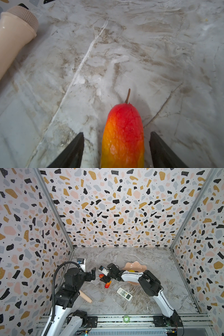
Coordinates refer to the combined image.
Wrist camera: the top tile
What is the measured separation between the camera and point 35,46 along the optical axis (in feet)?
0.648

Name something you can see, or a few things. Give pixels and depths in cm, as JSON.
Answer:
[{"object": "mango", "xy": [123, 131], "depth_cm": 8.3}, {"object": "table", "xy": [174, 58], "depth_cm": 14.3}]

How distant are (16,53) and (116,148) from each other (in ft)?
0.742

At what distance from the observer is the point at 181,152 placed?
99 mm

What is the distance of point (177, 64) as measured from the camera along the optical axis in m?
0.138

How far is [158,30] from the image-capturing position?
0.170m

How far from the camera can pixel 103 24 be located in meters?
0.197

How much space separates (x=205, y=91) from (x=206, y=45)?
3.10 inches

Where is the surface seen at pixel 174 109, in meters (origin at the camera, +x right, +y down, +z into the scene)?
(0.079, 0.030, 0.116)

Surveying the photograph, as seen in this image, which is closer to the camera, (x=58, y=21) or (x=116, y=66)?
(x=116, y=66)

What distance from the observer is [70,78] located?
0.513 feet

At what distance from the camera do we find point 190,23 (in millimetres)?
165

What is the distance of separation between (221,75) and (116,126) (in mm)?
160

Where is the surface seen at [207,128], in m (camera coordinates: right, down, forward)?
(0.110, 0.048, 0.103)

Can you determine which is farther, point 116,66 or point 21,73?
point 21,73

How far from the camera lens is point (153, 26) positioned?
0.175 metres

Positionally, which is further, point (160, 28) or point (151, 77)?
point (160, 28)

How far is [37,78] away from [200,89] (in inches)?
9.76
